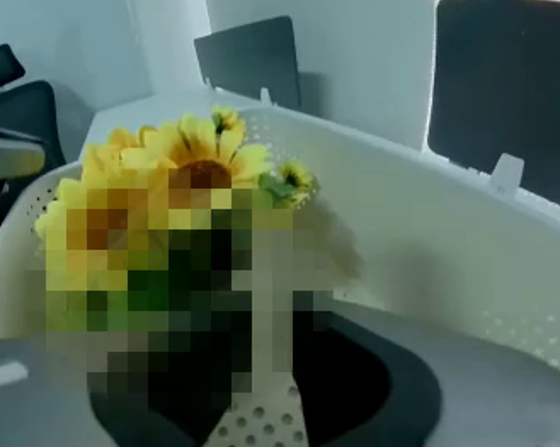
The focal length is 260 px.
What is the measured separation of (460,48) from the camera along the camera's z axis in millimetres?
237

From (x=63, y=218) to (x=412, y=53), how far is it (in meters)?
0.64

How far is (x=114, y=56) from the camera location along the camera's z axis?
106.1 cm

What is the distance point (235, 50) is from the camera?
715 mm

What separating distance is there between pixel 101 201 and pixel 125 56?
151.2 centimetres

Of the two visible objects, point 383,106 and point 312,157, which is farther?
point 383,106

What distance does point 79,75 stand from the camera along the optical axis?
1.02m

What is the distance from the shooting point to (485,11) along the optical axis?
0.18 meters

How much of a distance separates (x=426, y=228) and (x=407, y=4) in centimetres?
55.0

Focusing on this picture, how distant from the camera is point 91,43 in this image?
0.96 metres

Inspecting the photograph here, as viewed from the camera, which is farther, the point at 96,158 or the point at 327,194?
the point at 327,194

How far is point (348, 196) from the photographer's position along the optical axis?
0.613 feet

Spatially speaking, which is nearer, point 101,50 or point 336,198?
point 336,198

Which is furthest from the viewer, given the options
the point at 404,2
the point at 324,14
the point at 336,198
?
the point at 324,14

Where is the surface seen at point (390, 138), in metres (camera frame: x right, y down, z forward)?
(0.294, -0.215, 0.620)

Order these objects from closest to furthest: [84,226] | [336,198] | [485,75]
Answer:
[84,226] → [336,198] → [485,75]

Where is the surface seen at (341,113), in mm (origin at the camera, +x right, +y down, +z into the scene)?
(189, -328, 714)

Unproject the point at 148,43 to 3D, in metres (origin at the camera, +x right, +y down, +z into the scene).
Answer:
(-0.737, -0.974, 1.097)

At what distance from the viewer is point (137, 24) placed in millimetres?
1008

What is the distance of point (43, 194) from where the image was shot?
6.82 inches

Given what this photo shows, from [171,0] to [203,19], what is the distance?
0.21 m

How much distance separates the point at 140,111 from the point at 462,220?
116.9 cm

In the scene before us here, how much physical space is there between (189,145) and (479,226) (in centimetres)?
16.4
